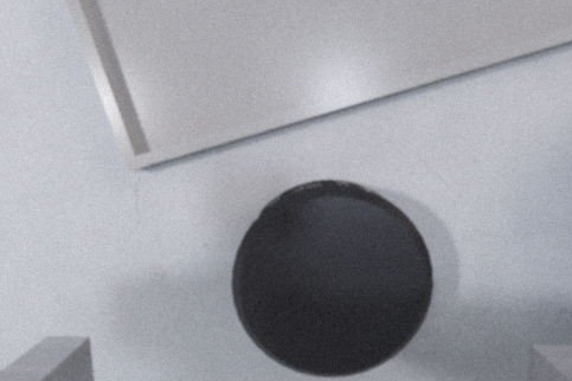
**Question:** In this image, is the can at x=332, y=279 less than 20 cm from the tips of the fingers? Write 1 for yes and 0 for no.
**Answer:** 1

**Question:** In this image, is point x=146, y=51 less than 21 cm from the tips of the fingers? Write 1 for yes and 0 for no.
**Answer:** 1

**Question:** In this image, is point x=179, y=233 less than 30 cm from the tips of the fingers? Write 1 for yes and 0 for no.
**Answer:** 1

